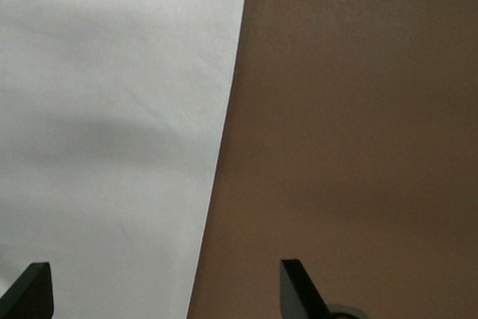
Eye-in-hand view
State the distance between the gripper fingertips and the cloth at [55, 22]. [centimeters] Reply in plain English.
Distance is 20.7 cm.
